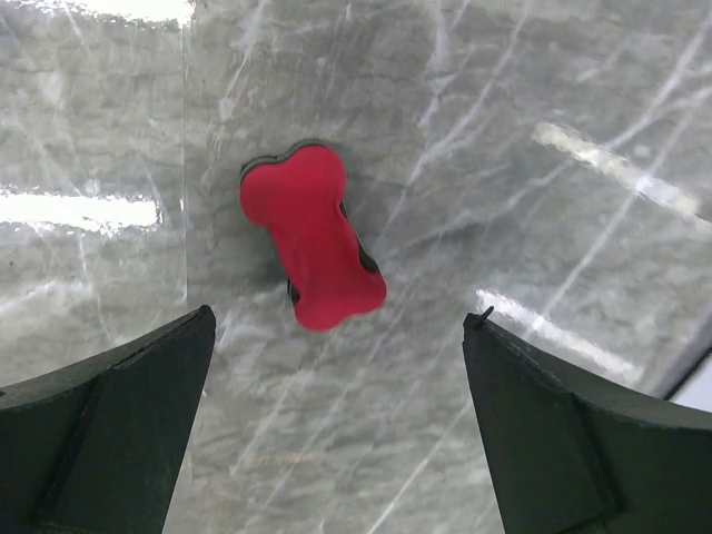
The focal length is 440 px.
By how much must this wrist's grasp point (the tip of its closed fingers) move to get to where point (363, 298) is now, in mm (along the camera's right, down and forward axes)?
(9, -6, 26)

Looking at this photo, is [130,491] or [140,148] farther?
[140,148]

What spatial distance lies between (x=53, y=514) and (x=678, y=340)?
31.5cm

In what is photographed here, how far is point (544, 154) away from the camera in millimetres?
188

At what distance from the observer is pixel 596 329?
0.802ft

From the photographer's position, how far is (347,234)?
0.161 m

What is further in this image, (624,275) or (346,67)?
(624,275)

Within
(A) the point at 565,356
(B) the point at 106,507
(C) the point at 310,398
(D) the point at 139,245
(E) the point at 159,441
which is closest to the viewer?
(B) the point at 106,507

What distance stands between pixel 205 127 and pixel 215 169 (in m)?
0.015

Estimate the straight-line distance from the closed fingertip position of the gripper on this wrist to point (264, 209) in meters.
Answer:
0.046

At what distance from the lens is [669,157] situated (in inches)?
7.97

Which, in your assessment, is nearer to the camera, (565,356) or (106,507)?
(106,507)

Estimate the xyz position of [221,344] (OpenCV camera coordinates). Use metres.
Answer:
(-0.060, 0.034, 0.196)

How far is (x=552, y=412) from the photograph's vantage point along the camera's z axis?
0.271 feet

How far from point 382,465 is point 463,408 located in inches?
2.33

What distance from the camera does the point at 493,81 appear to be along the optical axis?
0.554ft

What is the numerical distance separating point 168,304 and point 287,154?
3.17 inches

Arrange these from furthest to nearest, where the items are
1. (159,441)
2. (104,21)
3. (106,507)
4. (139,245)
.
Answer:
1. (139,245)
2. (104,21)
3. (159,441)
4. (106,507)

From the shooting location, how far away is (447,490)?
0.282m

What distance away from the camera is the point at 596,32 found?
0.554 feet

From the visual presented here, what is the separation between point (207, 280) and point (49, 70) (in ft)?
0.290

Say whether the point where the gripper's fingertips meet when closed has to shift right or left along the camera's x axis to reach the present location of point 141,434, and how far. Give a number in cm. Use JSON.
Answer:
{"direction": "left", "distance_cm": 4.3}

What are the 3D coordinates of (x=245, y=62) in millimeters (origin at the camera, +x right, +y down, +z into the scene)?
(-37, -71, 148)

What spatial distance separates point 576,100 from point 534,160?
0.094 feet

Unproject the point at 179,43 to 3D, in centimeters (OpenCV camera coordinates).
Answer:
(-5.7, -7.4, 14.1)

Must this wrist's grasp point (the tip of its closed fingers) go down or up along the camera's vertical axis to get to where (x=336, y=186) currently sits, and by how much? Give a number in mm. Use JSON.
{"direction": "up", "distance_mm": 47}

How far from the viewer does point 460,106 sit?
0.170 metres
